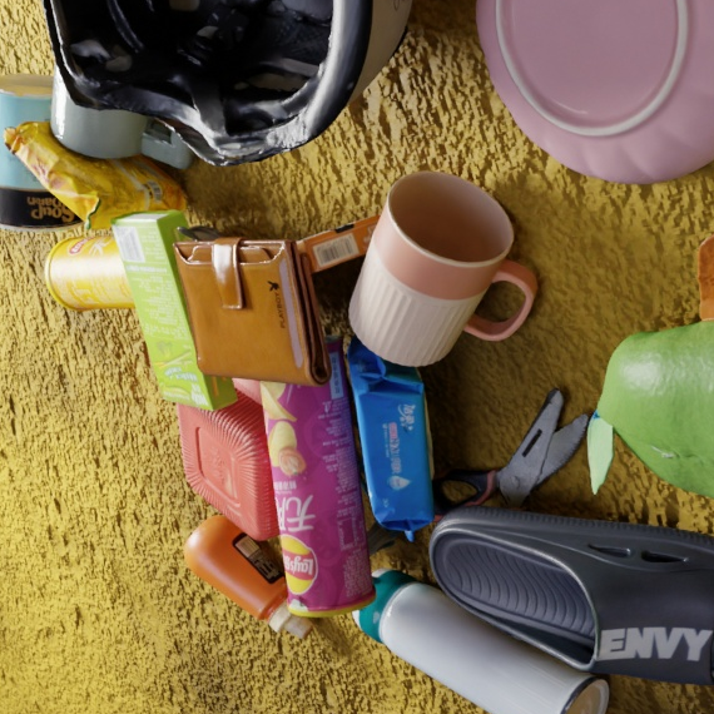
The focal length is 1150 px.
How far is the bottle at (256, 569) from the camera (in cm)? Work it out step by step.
Opposite edges: (187, 537), (312, 629)
Real size parallel to the image plane ≈ 15.3 cm
Size in pixels = √((312 − 187)² + (629 − 537)²) = 155 px
Distance = focal length × real size ÷ size in pixels = 1150 × 15.3 ÷ 155 = 113.5 cm
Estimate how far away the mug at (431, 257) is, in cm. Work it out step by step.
Opposite edges: (426, 171), (426, 366)
Real size parallel to the image plane ≈ 12.9 cm
Size in pixels = 366 − 171 = 195 px
Distance = focal length × real size ÷ size in pixels = 1150 × 12.9 ÷ 195 = 76.1 cm
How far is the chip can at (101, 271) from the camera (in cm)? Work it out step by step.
Opposite edges: (49, 252), (216, 239)
Real size parallel to the image plane ≈ 14.9 cm
Size in pixels = √((216 − 49)² + (252 − 239)²) = 168 px
Distance = focal length × real size ÷ size in pixels = 1150 × 14.9 ÷ 168 = 102.0 cm
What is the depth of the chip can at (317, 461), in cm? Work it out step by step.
Opposite edges: (330, 339), (365, 607)
Real size parallel to the image plane ≈ 21.0 cm
Size in pixels = √((365 − 330)² + (607 − 339)²) = 270 px
Distance = focal length × real size ÷ size in pixels = 1150 × 21.0 ÷ 270 = 89.4 cm
